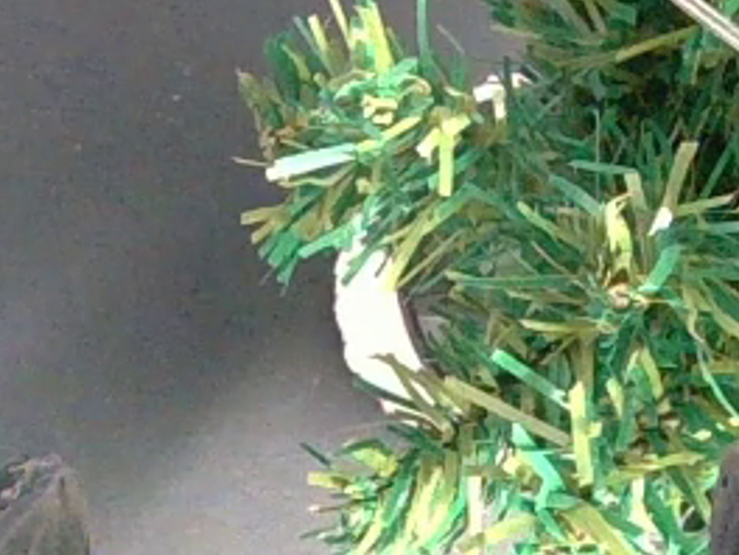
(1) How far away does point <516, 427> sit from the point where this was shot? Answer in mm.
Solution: 141 millimetres
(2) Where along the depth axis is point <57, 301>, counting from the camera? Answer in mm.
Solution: 312 millimetres
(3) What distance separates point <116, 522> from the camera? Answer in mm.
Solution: 309 millimetres
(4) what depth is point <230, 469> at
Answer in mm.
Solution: 321 millimetres
